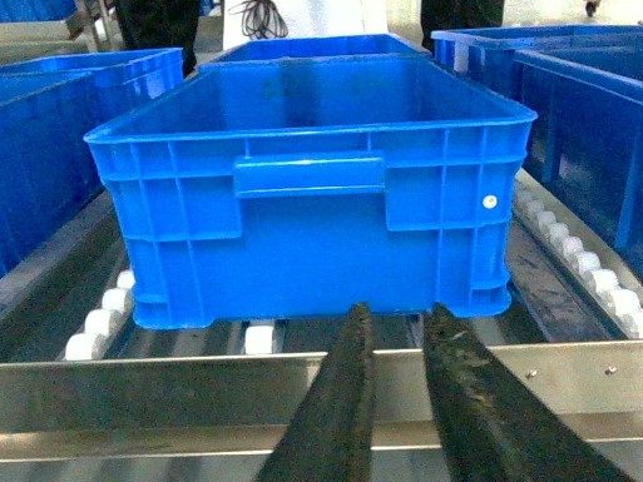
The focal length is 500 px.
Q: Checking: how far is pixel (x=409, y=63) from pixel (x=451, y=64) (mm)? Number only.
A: 297
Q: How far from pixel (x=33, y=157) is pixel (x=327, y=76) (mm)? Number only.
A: 401
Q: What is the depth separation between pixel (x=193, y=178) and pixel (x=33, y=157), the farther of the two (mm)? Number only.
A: 219
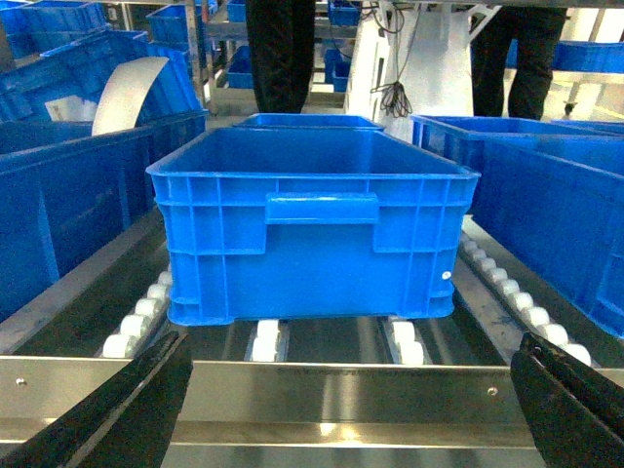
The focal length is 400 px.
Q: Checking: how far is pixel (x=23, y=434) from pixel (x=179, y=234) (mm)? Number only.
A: 232
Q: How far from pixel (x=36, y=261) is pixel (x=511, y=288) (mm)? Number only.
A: 592
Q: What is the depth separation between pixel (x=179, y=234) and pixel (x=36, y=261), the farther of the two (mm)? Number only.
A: 62
